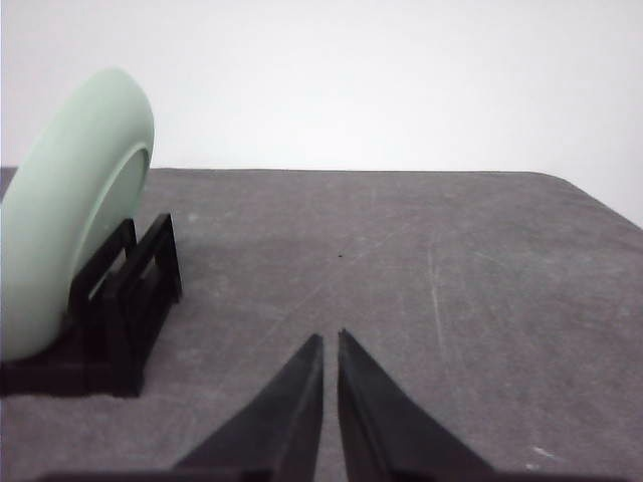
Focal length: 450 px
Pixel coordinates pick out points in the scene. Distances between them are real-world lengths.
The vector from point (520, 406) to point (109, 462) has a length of 25.1 cm.
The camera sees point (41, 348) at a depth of 27.2 cm.
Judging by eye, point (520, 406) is 29.8 cm from the camera.
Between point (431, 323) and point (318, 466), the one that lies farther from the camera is point (431, 323).
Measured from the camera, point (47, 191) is 22.2 cm away.
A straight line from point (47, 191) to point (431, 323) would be 28.4 cm long.
